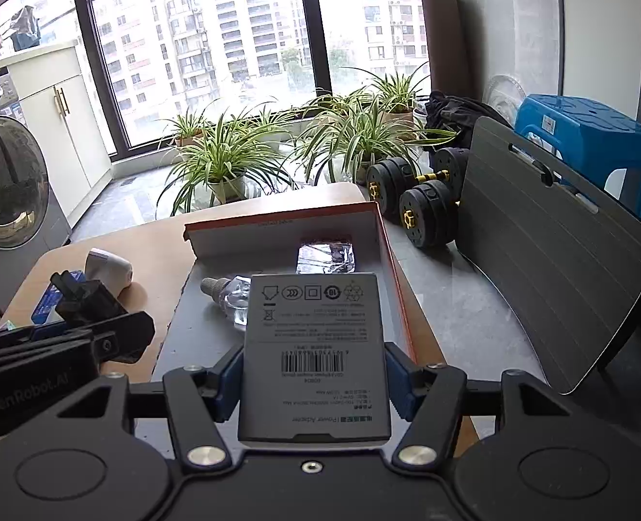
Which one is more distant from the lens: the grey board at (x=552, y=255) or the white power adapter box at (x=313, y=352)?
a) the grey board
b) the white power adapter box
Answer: a
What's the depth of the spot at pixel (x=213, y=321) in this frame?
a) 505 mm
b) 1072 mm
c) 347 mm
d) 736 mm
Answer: c
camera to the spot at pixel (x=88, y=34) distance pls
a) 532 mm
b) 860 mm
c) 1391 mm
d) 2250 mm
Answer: c
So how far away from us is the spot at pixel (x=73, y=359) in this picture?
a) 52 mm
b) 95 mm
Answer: b
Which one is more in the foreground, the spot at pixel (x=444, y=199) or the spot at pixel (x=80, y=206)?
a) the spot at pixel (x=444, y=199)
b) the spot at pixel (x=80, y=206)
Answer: a
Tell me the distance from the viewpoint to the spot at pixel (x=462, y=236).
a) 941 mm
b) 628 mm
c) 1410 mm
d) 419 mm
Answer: a
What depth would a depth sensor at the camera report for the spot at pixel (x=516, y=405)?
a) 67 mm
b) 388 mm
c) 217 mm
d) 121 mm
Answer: a
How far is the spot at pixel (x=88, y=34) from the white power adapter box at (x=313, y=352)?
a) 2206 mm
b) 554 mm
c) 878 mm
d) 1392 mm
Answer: a
